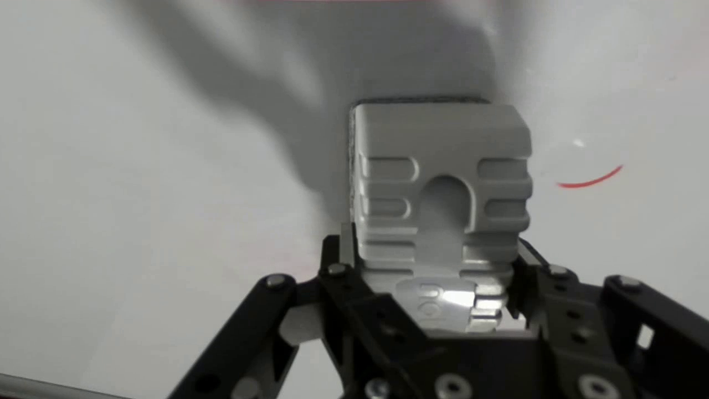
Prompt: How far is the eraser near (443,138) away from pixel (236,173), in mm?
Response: 97 millimetres

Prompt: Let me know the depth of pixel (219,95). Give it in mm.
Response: 159 millimetres

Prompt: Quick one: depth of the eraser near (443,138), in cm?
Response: 13.0 centimetres

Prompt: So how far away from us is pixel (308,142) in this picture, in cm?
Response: 17.2 centimetres

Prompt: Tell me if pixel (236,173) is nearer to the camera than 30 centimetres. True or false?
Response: true

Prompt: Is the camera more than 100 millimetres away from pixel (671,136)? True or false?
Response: true

